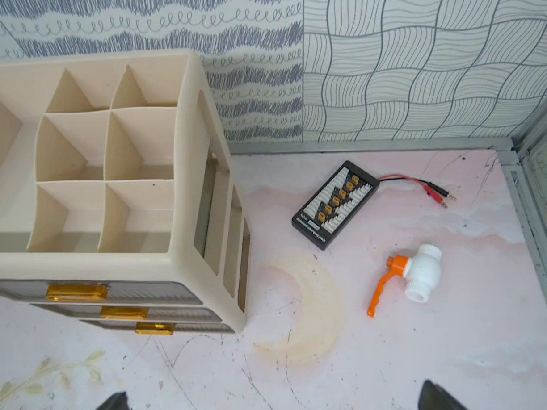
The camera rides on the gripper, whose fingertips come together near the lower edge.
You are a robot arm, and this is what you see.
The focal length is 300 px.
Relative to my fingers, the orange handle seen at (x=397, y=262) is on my right.
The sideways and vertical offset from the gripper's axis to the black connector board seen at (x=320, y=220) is 7.1 centimeters right and 10.1 centimeters down.
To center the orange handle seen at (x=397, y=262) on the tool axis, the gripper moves 17.2 centimeters right and 13.0 centimeters down.
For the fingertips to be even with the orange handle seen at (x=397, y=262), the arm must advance 30.0 centimeters.
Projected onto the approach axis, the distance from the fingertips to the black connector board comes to 37.1 centimeters.
